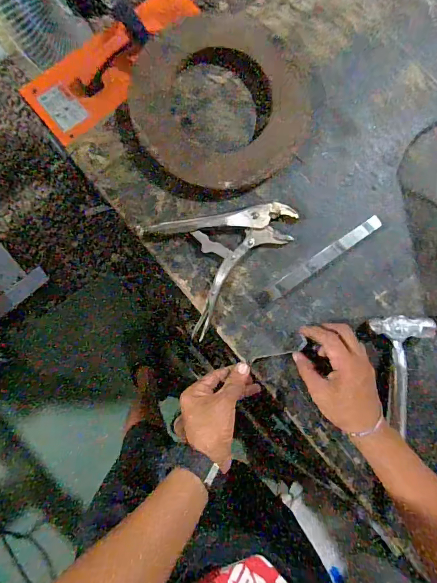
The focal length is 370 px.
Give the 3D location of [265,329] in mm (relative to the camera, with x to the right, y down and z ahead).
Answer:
(67, 53, 516)

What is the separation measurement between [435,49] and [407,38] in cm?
4.6

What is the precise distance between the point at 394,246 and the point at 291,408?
276 mm

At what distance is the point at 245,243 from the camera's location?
19.81 inches

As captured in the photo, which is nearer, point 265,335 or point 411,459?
point 411,459

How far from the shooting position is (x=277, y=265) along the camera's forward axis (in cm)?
51.5

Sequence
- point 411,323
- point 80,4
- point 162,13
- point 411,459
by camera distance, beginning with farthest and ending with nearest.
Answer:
point 80,4
point 162,13
point 411,323
point 411,459

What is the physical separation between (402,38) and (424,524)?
0.641m

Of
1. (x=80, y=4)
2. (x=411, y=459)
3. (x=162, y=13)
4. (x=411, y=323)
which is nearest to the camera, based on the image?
(x=411, y=459)

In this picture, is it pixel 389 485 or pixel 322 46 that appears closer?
pixel 389 485

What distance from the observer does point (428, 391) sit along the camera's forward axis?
54.5cm

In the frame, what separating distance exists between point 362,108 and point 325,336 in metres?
0.343

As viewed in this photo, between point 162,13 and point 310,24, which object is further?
point 162,13

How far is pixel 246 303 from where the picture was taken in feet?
1.693

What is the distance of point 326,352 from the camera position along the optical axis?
17.96 inches

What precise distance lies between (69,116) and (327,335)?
63.5 centimetres

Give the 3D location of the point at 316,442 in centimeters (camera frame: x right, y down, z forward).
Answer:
(13.7, 20.9, 51.3)

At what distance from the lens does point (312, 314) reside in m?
0.524

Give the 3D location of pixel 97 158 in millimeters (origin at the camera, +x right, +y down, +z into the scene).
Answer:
(-166, -183, 500)

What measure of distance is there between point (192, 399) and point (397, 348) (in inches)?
11.30

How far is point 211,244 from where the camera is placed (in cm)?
50.0

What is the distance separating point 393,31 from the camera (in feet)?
1.779

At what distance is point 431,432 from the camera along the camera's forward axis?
1.768ft
